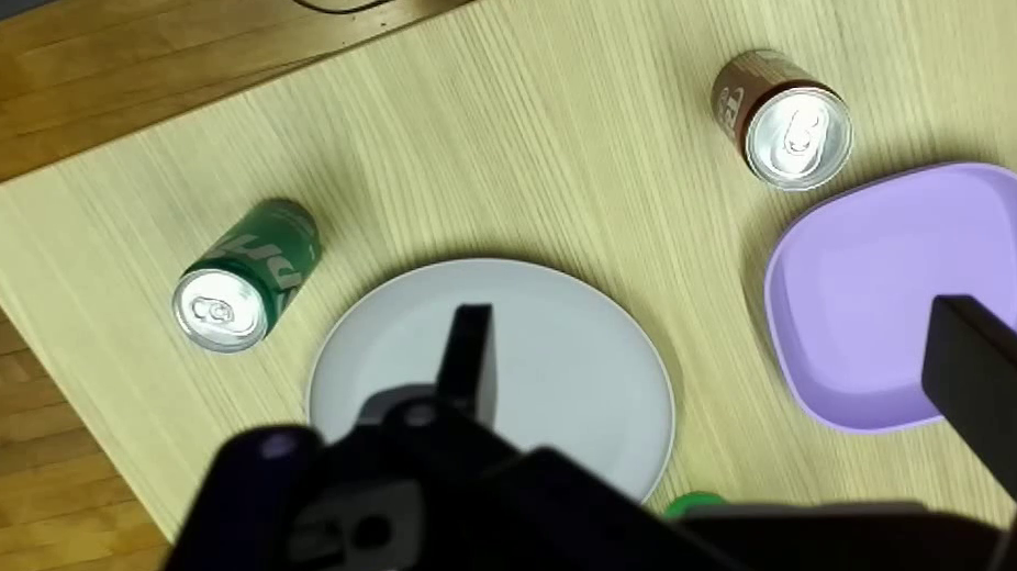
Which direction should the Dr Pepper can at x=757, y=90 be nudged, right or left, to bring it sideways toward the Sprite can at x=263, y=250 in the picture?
Left
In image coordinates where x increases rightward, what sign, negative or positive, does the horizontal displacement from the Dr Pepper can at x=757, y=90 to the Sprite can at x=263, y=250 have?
Negative
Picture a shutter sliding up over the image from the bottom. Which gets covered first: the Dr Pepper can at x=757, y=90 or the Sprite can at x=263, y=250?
The Sprite can
